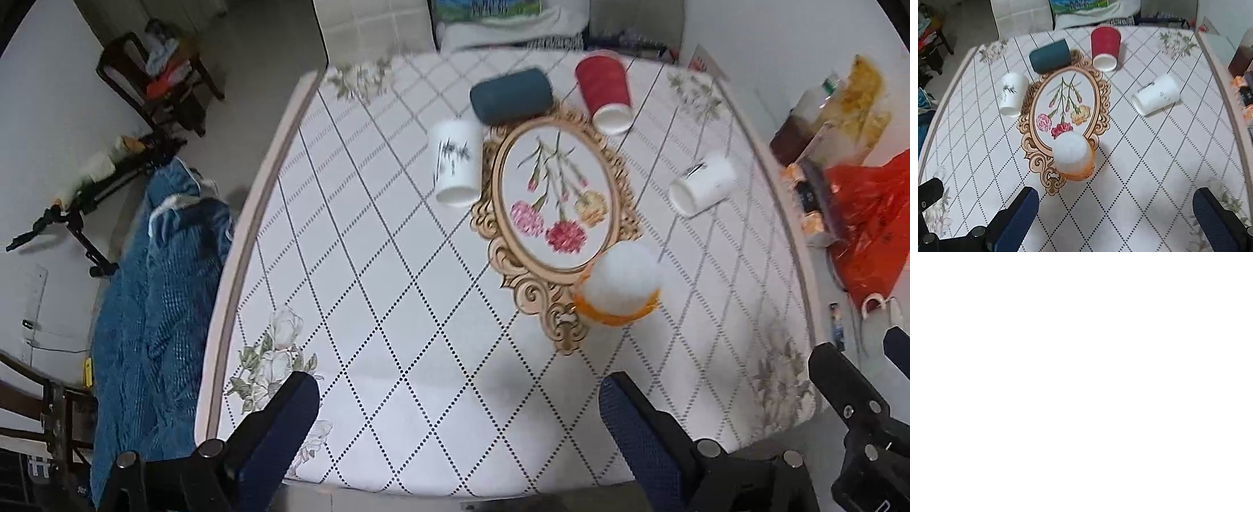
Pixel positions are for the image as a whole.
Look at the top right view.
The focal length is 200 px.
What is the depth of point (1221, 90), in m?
0.485
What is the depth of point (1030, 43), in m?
0.574
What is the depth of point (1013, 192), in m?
0.345
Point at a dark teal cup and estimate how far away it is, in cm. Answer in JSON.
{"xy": [1050, 59], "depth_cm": 46.7}
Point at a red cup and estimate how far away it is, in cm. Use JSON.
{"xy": [1105, 48], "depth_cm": 46.4}
